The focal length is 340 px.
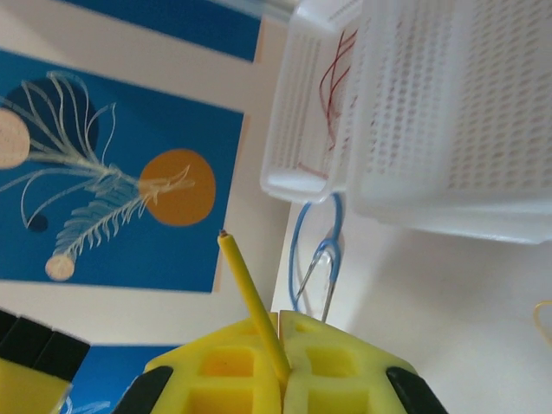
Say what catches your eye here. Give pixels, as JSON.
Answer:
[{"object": "yellow cable", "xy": [250, 302]}]

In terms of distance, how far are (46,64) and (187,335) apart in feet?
2.00

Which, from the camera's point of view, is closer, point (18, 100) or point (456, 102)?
point (456, 102)

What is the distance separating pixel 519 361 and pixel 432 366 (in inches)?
3.71

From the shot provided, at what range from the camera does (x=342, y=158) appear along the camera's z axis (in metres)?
0.41

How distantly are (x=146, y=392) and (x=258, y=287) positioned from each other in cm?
77.2

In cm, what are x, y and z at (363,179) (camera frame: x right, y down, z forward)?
(9.5, -3.0, 37.2)

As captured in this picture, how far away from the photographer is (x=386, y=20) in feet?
1.24

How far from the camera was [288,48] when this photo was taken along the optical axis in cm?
62.7

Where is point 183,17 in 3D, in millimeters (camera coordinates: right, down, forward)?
(-187, -383, 682)

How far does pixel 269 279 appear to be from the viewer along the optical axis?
819 millimetres

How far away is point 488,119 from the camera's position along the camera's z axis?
34.1 centimetres

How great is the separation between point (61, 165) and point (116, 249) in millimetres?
190

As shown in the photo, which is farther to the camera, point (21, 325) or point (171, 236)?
point (171, 236)

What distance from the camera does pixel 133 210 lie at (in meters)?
0.69

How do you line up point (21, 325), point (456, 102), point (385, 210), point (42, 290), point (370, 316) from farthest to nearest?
point (42, 290) → point (370, 316) → point (456, 102) → point (385, 210) → point (21, 325)

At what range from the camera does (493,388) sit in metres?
0.30

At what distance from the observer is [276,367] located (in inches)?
2.50
